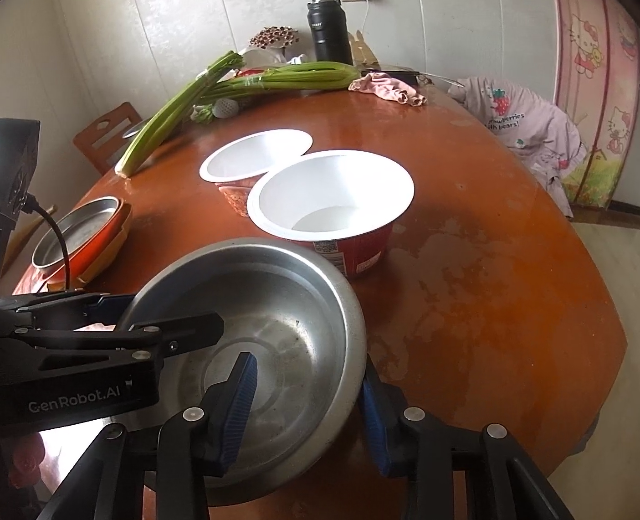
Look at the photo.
How far does the spot at (x=221, y=417) lie from the point of view of this shot? Spell it out.
=> seventy-one millimetres
Give me the depth of the spot at (x=296, y=289). Spell it out.
=> one hundred fifty-five millimetres
how far is it the spot at (x=168, y=96) to the spot at (x=296, y=289)
Spell it out.
=> one thousand four hundred seventeen millimetres
